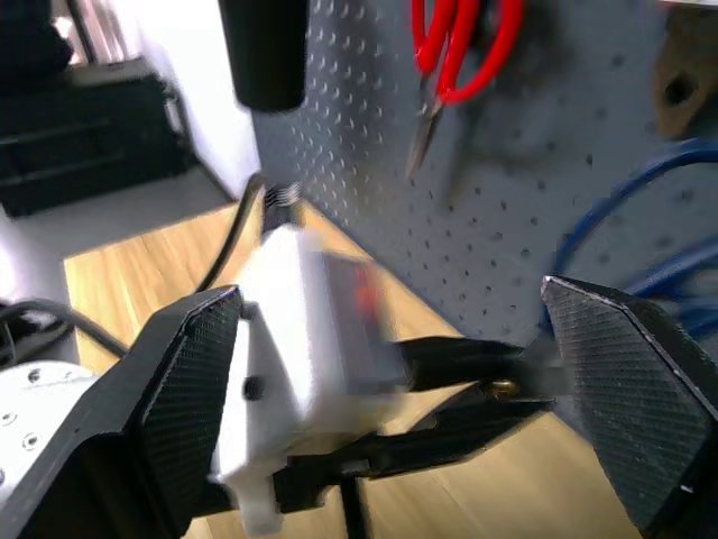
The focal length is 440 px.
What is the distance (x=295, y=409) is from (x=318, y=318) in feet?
0.069

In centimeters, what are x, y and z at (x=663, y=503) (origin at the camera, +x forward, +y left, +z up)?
(6.6, -4.6, -3.6)

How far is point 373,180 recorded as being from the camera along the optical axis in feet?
1.414

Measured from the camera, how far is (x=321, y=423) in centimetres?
9.4

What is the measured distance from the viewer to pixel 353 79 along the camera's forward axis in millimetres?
391

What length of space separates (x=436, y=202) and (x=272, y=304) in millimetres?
268

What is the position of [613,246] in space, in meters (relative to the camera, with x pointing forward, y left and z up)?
(0.242, -0.142, 0.009)

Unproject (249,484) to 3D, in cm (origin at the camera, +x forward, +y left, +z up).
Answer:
(11.7, 2.8, -5.9)

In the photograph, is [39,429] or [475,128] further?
[475,128]

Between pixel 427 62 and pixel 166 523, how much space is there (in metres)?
0.250

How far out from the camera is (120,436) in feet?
0.183

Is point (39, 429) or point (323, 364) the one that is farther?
point (39, 429)

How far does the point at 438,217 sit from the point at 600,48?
177mm

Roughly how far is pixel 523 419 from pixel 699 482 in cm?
9.3

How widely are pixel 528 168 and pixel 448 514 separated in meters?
0.218

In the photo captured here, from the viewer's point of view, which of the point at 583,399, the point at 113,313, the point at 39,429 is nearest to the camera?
the point at 583,399

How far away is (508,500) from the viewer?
27.5 centimetres

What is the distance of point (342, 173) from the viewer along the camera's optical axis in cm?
48.1

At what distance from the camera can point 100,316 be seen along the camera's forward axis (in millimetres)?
426

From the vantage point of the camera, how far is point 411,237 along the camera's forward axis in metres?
0.413

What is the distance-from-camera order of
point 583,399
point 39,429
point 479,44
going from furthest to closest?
point 479,44 → point 39,429 → point 583,399

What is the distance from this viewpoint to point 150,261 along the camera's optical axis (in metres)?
0.503

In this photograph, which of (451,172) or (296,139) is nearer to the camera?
(451,172)
